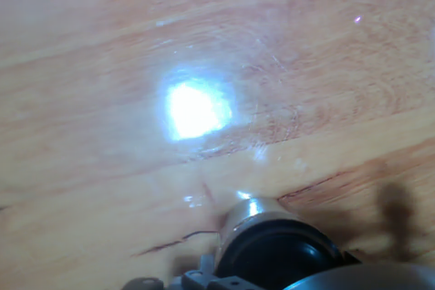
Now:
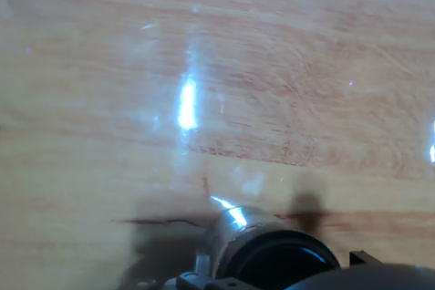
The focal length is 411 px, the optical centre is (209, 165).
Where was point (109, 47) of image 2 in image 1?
[72, 96]
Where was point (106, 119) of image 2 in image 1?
[93, 163]
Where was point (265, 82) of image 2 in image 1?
[228, 71]
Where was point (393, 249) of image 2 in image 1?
[420, 186]
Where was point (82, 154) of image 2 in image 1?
[84, 204]
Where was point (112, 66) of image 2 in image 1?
[80, 112]
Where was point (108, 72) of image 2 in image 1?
[79, 119]
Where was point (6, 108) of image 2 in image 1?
[2, 187]
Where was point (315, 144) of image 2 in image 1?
[299, 112]
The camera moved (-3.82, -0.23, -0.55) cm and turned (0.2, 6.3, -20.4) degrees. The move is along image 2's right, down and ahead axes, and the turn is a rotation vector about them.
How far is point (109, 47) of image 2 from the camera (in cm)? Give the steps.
In image 1: (72, 96)
Lens distortion: small
Corrected for the turn = (72, 96) rotated by (-0.2, -6.3, 20.4) degrees = (55, 41)
Disparity in x = 55 - 109 = -54 px
Pixels from centre = 55 - 209 = -154 px
Depth = (focal length · move right - pixels from centre · move ahead) / disparity = (411 · (-3.82) - (-154) · (-0.55)) / (-54) = (-1570.02 - 84.7) / (-54) = -1654.72 / (-54) = 30.6 cm
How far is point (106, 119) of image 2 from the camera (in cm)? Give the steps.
In image 1: (93, 163)
Lens distortion: small
Corrected for the turn = (93, 163) rotated by (-0.2, -6.3, 20.4) degrees = (52, 114)
Disparity in x = 52 - 106 = -54 px
Pixels from centre = 52 - 209 = -157 px
Depth = (focal length · move right - pixels from centre · move ahead) / disparity = (411 · (-3.82) - (-157) · (-0.55)) / (-54) = (-1570.02 - 86.35) / (-54) = -1656.37 / (-54) = 30.7 cm
